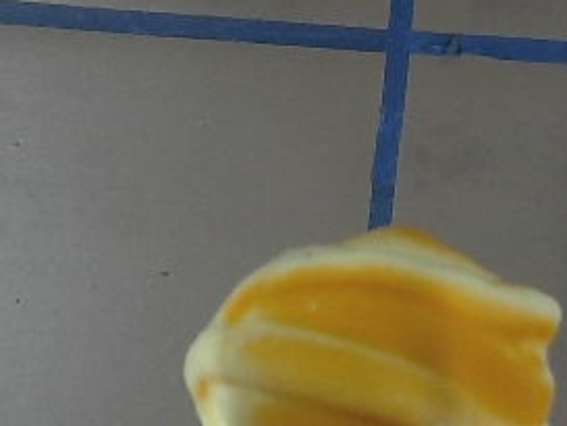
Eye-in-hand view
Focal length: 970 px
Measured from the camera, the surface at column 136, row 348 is 0.431 m away.
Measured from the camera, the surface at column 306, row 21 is 0.406 m away.
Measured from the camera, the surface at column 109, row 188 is 0.418 m away.
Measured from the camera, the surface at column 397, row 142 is 0.415 m away.
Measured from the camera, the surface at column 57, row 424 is 0.438 m away.
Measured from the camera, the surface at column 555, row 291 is 0.427 m away.
